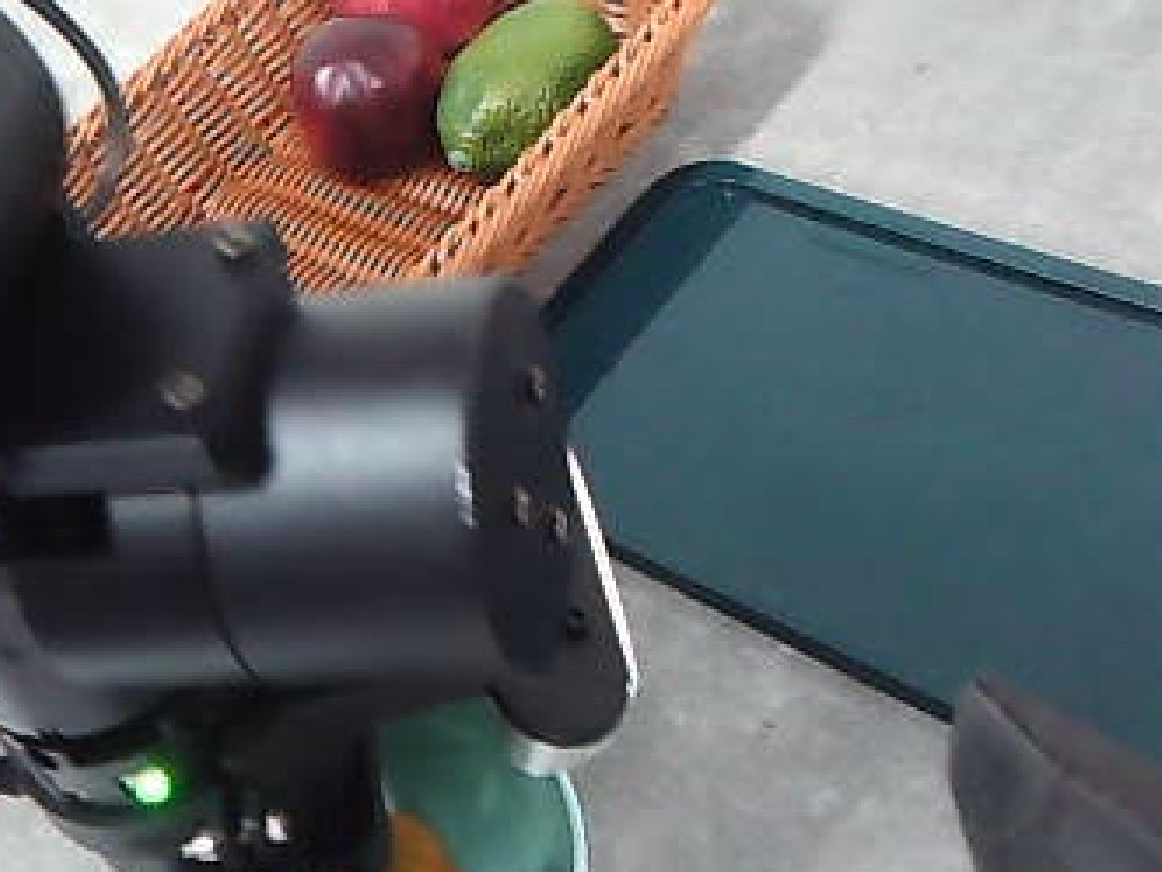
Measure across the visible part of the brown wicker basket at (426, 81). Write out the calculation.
Actual size ≈ 19.3 cm
Edge pixels: (168, 40), (655, 118)
Size in pixels = √((655 − 168)² + (118 − 40)²) = 493 px
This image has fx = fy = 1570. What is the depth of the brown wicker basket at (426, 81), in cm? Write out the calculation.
Depth = focal length × actual size ÷ size in pixels = 1570 × 19.3 ÷ 493 = 61.5 cm
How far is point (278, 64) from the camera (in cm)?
65.2
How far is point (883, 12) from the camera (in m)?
0.624
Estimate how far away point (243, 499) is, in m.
0.222
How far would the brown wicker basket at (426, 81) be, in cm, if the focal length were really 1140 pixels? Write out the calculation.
Depth = focal length × actual size ÷ size in pixels = 1140 × 19.3 ÷ 493 = 44.6 cm
